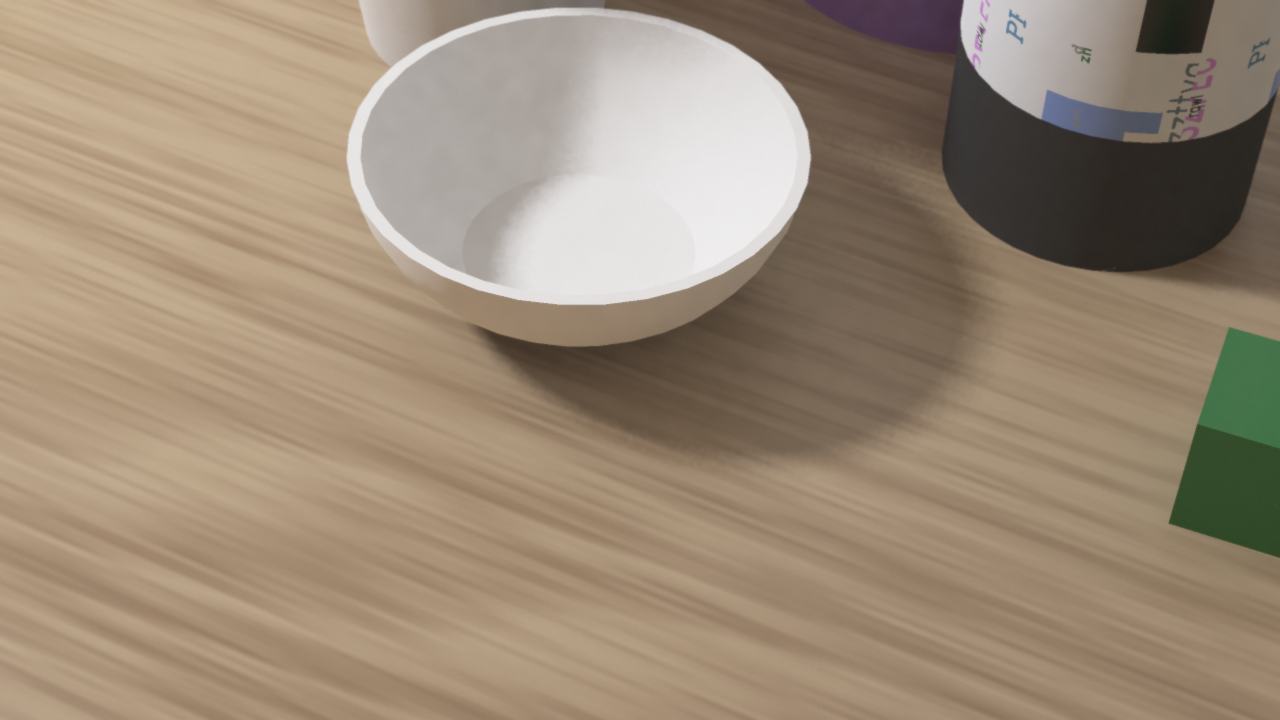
- So how far away from us is pixel 446,300 in this picture (inches)? Roughly is fine.
- 19 in
- How far is the bowl at 578,172 from me, looking through this camera (inches)? Roughly is fine.
- 22 in
- What is the depth value of pixel 277,520 (inches)? Roughly is fine.
- 19 in
- Estimate the distance that separates the bowl at 578,172 and pixel 1207,500. [inches] Roughly is fine.
- 7 in
- Tell me the distance from the viewpoint to pixel 647,361. [inches] Roughly is fine.
- 20 in
- Which one is deeper in the image, pixel 1207,500 or pixel 202,140?
- pixel 202,140
